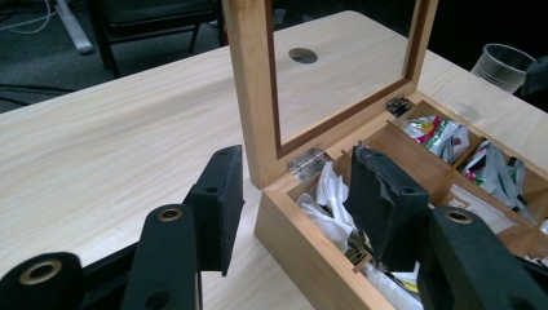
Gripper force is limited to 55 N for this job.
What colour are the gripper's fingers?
Black or very dark
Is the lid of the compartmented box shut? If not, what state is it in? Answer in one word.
Open
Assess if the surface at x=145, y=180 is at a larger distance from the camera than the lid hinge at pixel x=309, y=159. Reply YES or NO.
YES
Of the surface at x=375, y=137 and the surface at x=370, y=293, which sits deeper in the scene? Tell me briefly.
That's the surface at x=375, y=137.
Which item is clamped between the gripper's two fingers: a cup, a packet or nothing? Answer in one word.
Nothing
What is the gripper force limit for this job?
The gripper force limit is 55 N.
